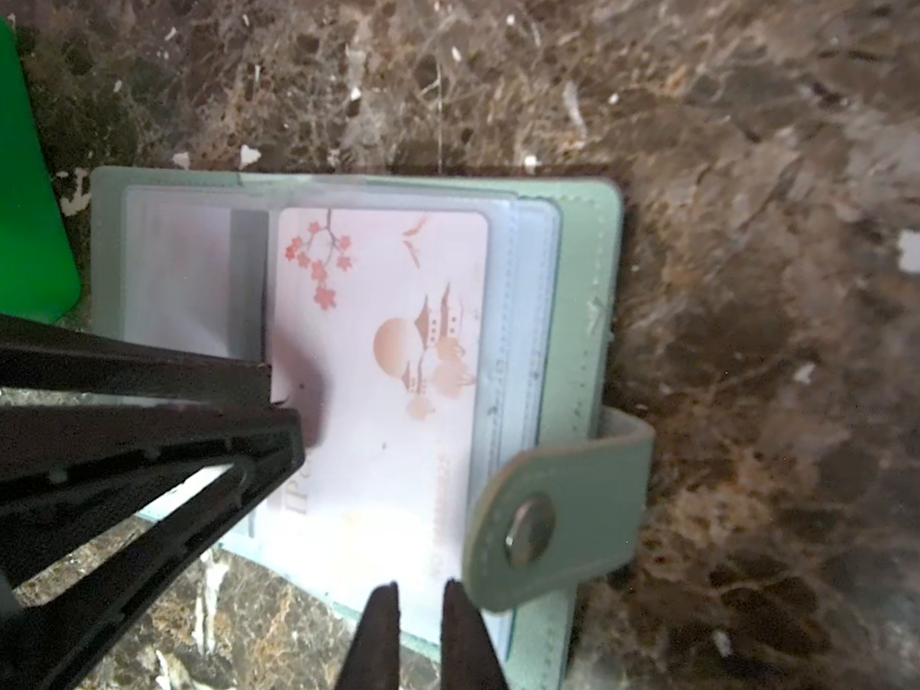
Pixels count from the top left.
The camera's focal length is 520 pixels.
Question: Which sideways direction is away from the card holder located at <587, 286> for the gripper, left or right?
Answer: left

Question: To reach the card holder located at <587, 286>, does the blossom-printed card located at <377, 334> need to go left or right, judging by the image?
Answer: right

Question: Is the blossom-printed card located at <377, 334> to the left or right of the green tray located at <5, 176> in the image?
Answer: right

Question: Does the card holder located at <587, 286> need to move down or up in the image so that it reaches the green tray located at <5, 176>?
Answer: up

Question: In the image, should the green tray located at <5, 176> move up or down to reach the blossom-printed card located at <377, 334>?
Answer: down

Question: Look at the green tray located at <5, 176>. Is the card holder located at <587, 286> farther from the camera than that, or closer?
Answer: closer

Question: The blossom-printed card located at <377, 334> is staying where it is; to get the green tray located at <5, 176> there, must it go farther from the camera or closer to it?
Answer: closer

